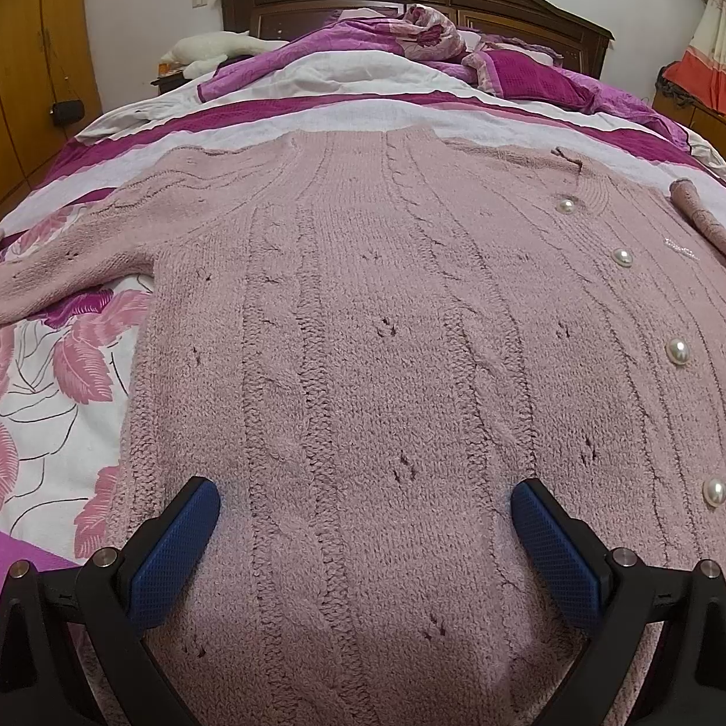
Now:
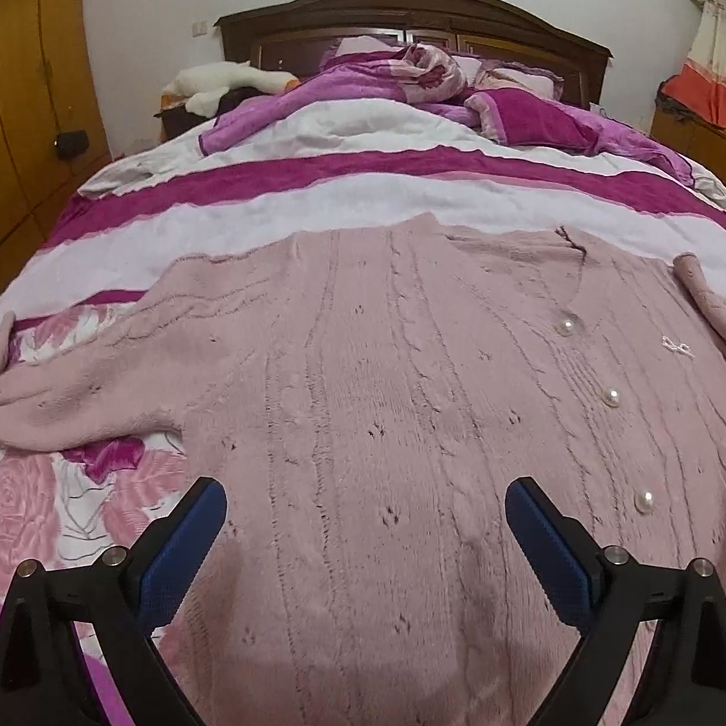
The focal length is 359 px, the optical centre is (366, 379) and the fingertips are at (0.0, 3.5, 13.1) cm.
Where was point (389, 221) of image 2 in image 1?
[385, 129]
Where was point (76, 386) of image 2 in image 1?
[53, 252]
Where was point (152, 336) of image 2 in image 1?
[138, 205]
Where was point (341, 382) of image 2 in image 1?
[332, 221]
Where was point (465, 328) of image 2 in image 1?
[464, 195]
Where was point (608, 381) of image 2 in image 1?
[616, 246]
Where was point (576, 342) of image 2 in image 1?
[579, 218]
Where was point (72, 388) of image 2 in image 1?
[48, 254]
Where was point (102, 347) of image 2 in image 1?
[86, 216]
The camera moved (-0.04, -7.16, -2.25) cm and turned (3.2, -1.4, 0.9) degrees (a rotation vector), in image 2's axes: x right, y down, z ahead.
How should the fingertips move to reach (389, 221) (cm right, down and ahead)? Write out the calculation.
In image 1: (385, 129)
Lens distortion: too large to triangulate
Depth by eye ≈ 31.7 cm
Right of the camera ≈ 2.2 cm
Down from the camera ≈ -15.0 cm
Offset = (right, down, depth) − fingertips = (2.2, -15.0, 31.7) − (0.0, 3.5, 13.1) = (2.2, -18.5, 18.6) cm
Is that point where the fingertips would close? no
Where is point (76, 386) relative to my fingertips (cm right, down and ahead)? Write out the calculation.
In image 1: (53, 252)
Lens distortion: too large to triangulate
Depth by eye ≈ 18.3 cm
Right of the camera ≈ -19.5 cm
Down from the camera ≈ 0.4 cm
Offset = (right, down, depth) − fingertips = (-19.5, 0.4, 18.3) − (0.0, 3.5, 13.1) = (-19.5, -3.1, 5.2) cm
Is that point where the fingertips would close? no
